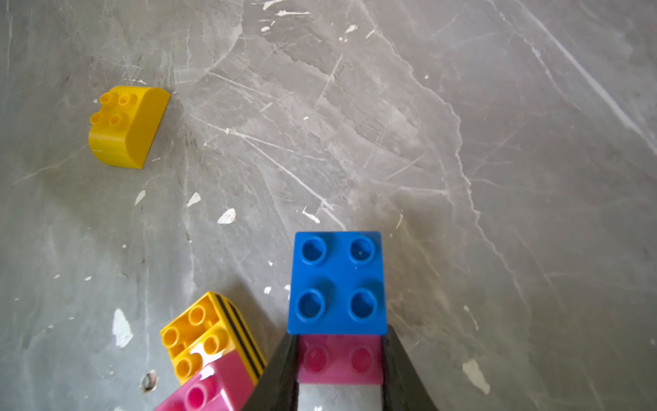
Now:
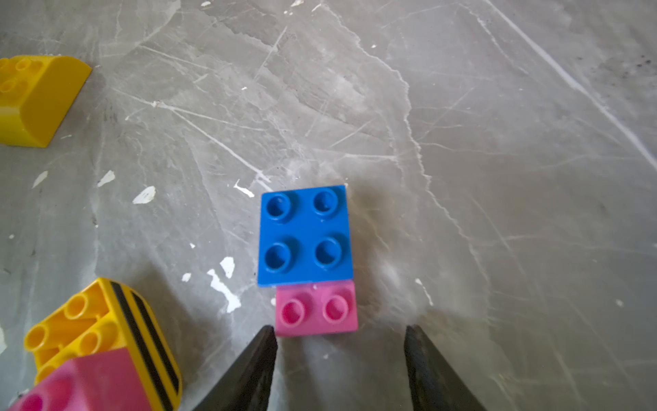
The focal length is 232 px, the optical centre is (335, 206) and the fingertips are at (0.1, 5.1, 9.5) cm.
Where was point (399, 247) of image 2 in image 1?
[449, 276]
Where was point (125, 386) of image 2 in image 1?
[241, 380]
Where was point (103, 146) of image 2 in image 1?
[188, 169]
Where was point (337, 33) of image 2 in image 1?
[391, 62]
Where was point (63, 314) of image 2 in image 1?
[188, 321]
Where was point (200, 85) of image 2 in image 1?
[266, 114]
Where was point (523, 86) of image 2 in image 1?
[575, 123]
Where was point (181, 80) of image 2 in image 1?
[249, 108]
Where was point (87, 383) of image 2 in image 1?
[224, 381]
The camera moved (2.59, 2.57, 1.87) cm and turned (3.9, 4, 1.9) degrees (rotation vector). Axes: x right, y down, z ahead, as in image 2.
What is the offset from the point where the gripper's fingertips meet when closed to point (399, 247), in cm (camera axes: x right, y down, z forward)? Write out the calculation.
In image 1: (449, 276)
Lens distortion: small
Corrected for the turn = (449, 276) rotated by (-3.9, -4, -1.9) degrees = (434, 288)
Shift in y = 288 - 247 = 41 px
Pixels from centre = 288 - 206 = 82 px
Depth = (focal length * move down - pixels from centre * move ahead) / shift = (232 * 2.57 - 82 * 1.87) / 41 = (596.24 - 153.34) / 41 = 442.9 / 41 = 10.8 cm
Right of the camera = (x - centre x) * depth / focal length = (399 - 335) * 10.8 / 232 = 3.0 cm
Down from the camera = (y - centre y) * depth / focal length = (247 - 206) * 10.8 / 232 = 1.9 cm
From the fingertips = (right, down, depth) - fingertips = (3.0, 1.9, 10.8) - (0.1, 5.1, 9.5) = (2.9, -3.2, 1.3) cm
Between the fingers? no
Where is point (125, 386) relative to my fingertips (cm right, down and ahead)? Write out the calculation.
In image 1: (241, 380)
Lens distortion: small
Corrected for the turn = (241, 380) rotated by (-3.9, -4, -1.9) degrees = (222, 416)
Shift in x = 222 - 125 = 97 px
Pixels from centre = 222 - 335 = -113 px
Depth = (focal length * move right - pixels from centre * move ahead) / shift = (232 * 2.59 - (-113) * 1.87) / 97 = (600.88 - (-211.31)) / 97 = 812.19 / 97 = 8.4 cm
Right of the camera ≈ -7.7 cm
Down from the camera ≈ 6.1 cm
From the fingertips = (right, down, depth) - fingertips = (-7.7, 6.1, 8.4) - (0.1, 5.1, 9.5) = (-7.8, 1.0, -1.1) cm
Between the fingers? no
